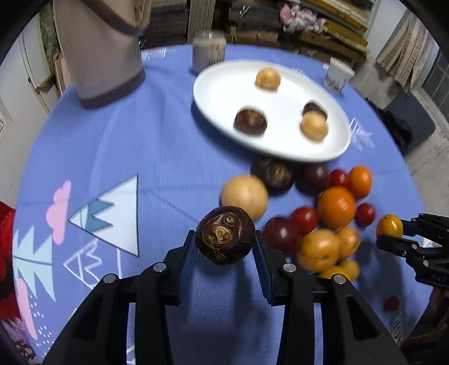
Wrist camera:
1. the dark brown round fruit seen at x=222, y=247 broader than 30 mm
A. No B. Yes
B. Yes
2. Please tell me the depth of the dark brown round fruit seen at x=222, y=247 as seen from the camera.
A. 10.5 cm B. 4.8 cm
A. 10.5 cm
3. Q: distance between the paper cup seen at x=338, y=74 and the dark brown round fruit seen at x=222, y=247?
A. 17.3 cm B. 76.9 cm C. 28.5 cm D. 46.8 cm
D. 46.8 cm
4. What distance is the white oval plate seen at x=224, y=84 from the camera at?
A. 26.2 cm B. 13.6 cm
A. 26.2 cm
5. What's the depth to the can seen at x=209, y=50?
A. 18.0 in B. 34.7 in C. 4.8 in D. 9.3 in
D. 9.3 in
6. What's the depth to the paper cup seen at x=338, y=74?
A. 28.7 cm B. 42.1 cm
A. 28.7 cm
